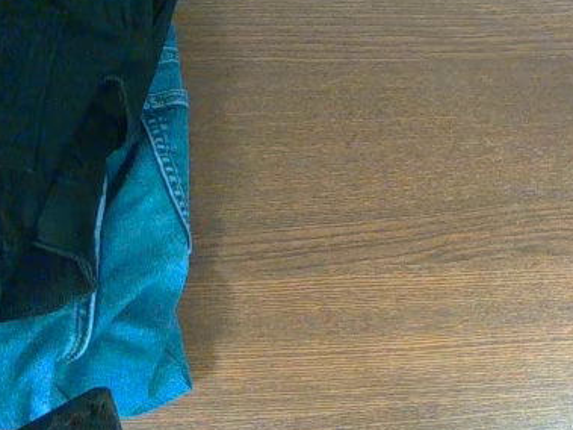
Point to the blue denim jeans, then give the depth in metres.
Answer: [142, 314], 0.300 m
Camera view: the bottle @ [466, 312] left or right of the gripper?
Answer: Bottle not found
